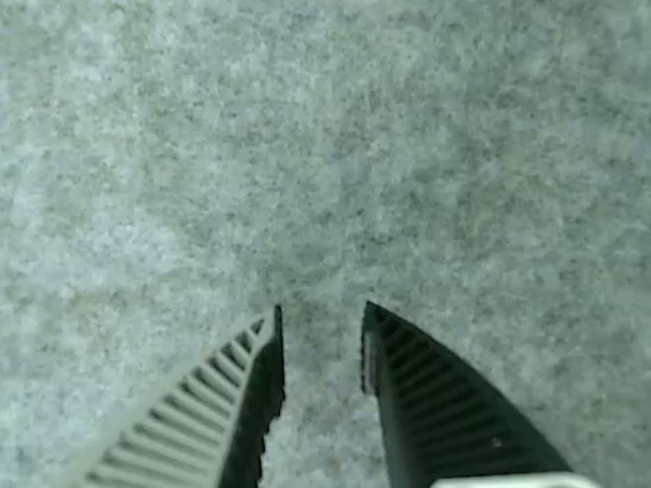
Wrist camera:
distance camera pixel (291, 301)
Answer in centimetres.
14.9 cm
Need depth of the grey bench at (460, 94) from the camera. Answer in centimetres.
14.5 cm
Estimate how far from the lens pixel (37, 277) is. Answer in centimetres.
14.7 cm
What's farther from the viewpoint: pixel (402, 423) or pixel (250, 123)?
pixel (250, 123)
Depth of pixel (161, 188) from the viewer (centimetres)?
14.5 cm
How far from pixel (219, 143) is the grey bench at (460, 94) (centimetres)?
5.8 cm
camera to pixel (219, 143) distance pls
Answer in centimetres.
14.5 cm
